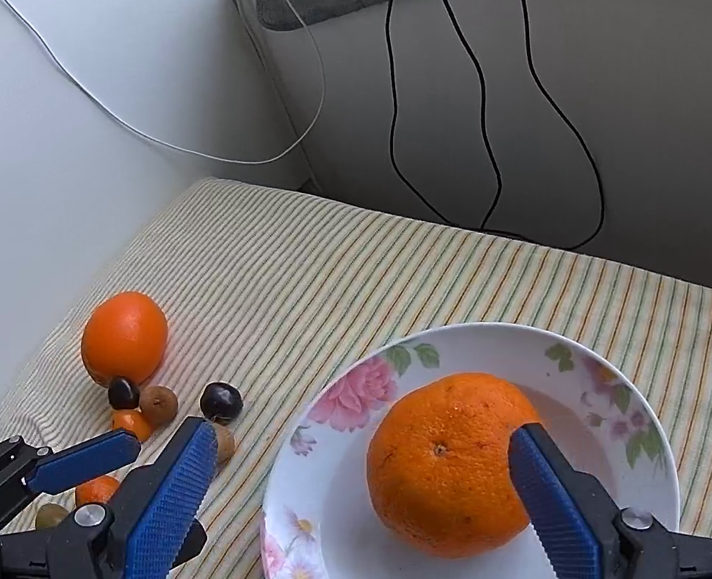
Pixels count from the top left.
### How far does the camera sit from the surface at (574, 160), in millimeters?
380

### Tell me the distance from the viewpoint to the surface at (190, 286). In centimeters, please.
36.6

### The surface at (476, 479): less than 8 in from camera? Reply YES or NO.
YES

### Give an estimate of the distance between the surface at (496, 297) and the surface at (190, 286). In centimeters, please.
25.2

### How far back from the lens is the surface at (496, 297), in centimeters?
26.1

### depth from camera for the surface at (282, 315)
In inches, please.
12.0

